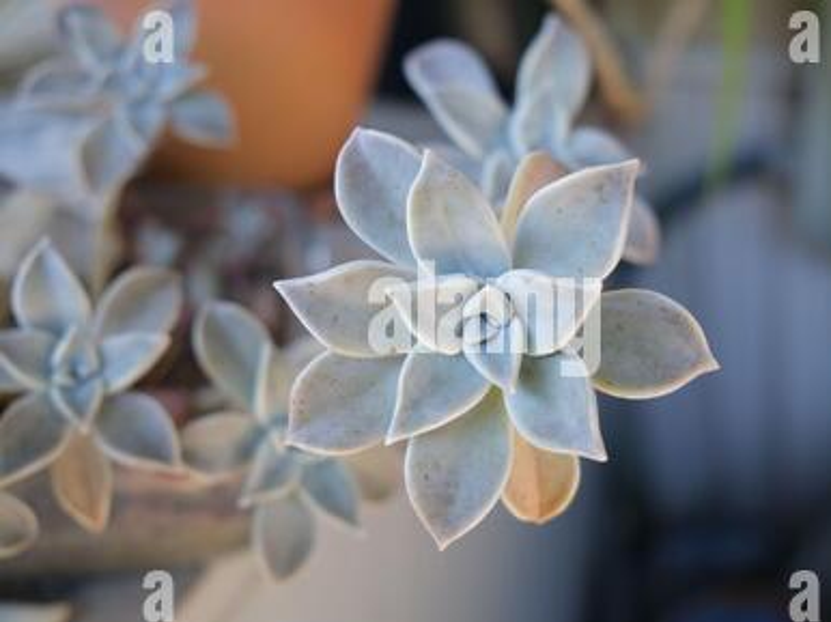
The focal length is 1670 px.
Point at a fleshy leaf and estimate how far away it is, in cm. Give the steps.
Pixel: (459, 470)
Edge pixels: (429, 530), (498, 394)
Size in pixels = √((498 - 429)² + (530 - 394)²) = 153 px
Actual size ≈ 3.2 cm
Distance = focal length × actual size / size in pixels = 1670 × 3.2 / 153 = 34.9 cm
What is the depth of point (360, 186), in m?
0.363
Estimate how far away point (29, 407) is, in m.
0.422
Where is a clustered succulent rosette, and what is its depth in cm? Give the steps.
Pixel: (494, 341)
Edge pixels: (287, 302), (709, 354)
Size in pixels = √((709 - 287)² + (354 - 302)²) = 425 px
Actual size ≈ 9.0 cm
Distance = focal length × actual size / size in pixels = 1670 × 9.0 / 425 = 35.4 cm
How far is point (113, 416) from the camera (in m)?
0.432
